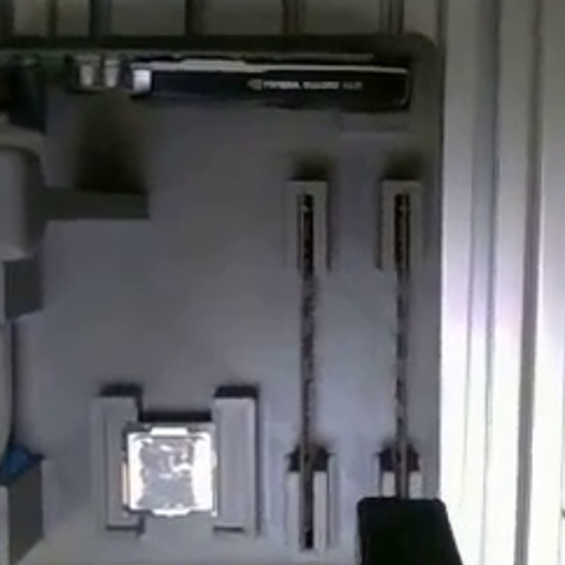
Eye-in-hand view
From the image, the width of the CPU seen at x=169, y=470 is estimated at 3.6 cm.
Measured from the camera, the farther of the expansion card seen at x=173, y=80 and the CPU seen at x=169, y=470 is the CPU.
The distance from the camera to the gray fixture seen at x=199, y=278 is 36.6 cm.
